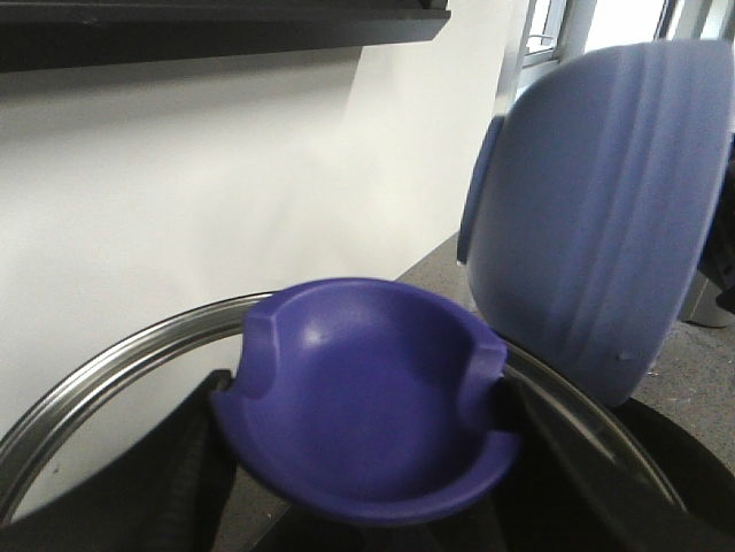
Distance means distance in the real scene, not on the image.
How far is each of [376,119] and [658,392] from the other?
0.389 metres

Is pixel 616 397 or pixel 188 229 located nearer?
pixel 616 397

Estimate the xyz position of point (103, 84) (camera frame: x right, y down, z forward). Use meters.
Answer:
(-0.133, -0.085, 0.288)

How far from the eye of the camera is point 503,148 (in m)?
0.233

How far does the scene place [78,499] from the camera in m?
0.070

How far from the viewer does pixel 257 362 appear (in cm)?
11.2

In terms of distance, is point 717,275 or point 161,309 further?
point 161,309

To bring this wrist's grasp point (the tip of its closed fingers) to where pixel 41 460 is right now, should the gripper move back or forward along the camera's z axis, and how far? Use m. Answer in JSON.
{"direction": "forward", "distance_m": 0.021}

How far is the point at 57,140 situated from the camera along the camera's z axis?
0.277m

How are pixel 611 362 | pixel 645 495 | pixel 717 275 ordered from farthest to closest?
pixel 717 275 > pixel 611 362 > pixel 645 495

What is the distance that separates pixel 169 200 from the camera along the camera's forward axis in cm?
34.8

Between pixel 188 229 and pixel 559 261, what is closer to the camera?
pixel 559 261

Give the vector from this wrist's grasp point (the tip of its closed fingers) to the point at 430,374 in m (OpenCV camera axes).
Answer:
(0.014, -0.007, 0.005)

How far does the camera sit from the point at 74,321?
12.51 inches

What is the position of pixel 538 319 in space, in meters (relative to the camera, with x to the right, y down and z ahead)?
(0.064, 0.025, 0.214)

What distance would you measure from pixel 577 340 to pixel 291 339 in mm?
126

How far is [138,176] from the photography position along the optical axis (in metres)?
0.324

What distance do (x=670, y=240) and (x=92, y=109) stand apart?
266mm

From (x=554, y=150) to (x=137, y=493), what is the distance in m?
0.182

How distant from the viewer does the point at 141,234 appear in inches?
13.32

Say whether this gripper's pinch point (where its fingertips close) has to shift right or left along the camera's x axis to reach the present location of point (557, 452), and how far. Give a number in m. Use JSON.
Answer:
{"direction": "right", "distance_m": 0.028}

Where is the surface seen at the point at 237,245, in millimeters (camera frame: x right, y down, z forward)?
(-97, -6, 418)

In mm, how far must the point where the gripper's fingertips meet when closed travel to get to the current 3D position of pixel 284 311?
28

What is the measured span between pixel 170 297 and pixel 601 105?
0.287 m

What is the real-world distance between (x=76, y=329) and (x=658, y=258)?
0.295 metres

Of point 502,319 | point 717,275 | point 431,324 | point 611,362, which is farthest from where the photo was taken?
point 717,275

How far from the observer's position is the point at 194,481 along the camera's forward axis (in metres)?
0.087
